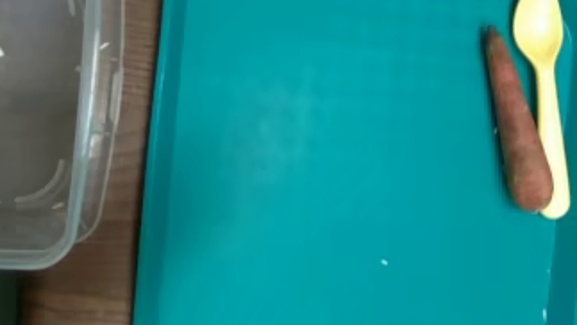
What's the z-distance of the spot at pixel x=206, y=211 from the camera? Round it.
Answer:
37 cm
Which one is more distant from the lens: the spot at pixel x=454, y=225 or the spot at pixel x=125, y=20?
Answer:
the spot at pixel x=454, y=225
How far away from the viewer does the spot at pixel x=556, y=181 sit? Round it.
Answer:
42 cm
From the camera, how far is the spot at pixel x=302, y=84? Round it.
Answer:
38 cm
